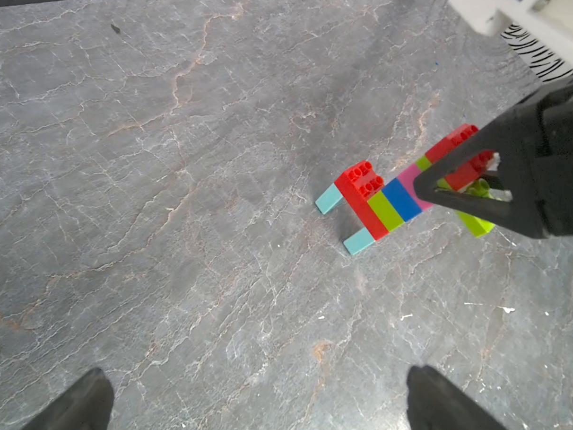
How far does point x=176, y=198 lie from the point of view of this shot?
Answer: 28.8 centimetres
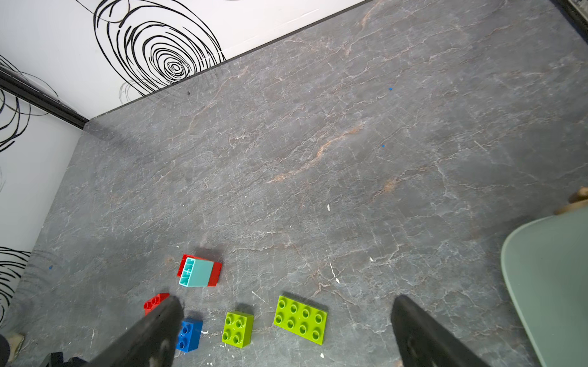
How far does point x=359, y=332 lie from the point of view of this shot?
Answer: 24.8 centimetres
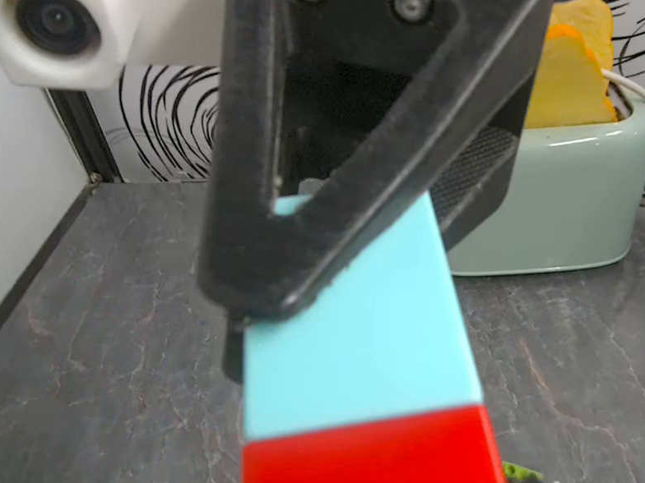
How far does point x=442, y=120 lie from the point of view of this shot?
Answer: 9.2 centimetres
